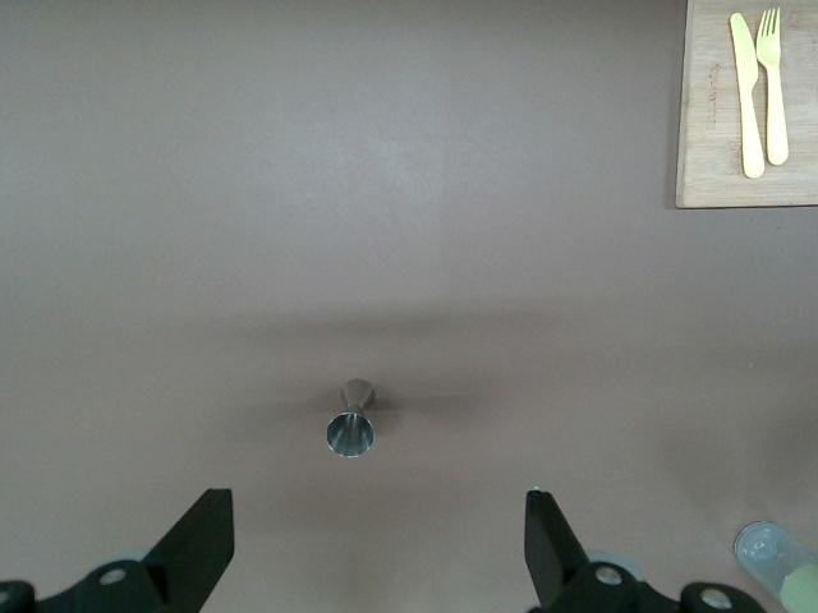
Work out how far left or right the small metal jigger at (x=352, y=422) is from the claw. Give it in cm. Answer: Left: 5.2 cm
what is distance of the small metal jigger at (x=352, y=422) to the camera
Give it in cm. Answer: 49.3 cm
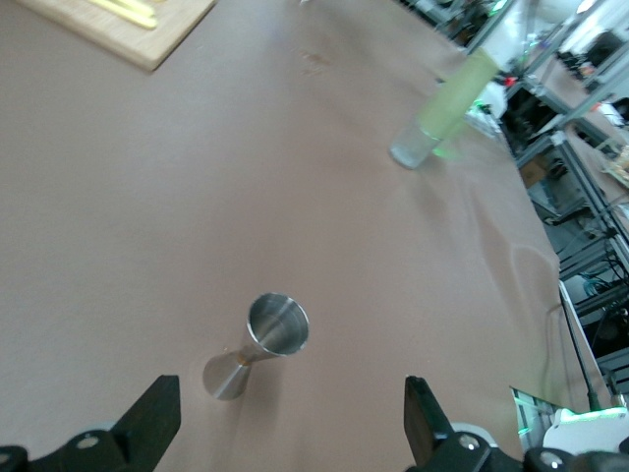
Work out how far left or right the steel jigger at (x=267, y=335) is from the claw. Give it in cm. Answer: Left: 2.8 cm
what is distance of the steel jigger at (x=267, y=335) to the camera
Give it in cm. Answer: 28.9 cm
